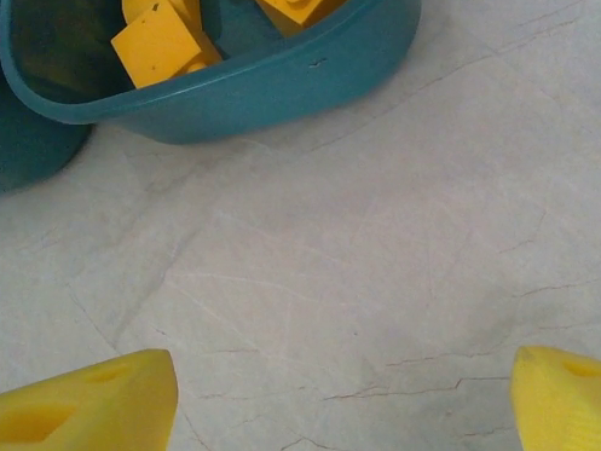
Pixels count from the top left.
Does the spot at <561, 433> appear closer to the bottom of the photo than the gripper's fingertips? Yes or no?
Yes
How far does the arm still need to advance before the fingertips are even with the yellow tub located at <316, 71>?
About 8.9 centimetres
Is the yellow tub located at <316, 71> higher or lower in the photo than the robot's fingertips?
Higher
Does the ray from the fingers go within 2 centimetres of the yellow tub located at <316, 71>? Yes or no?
No
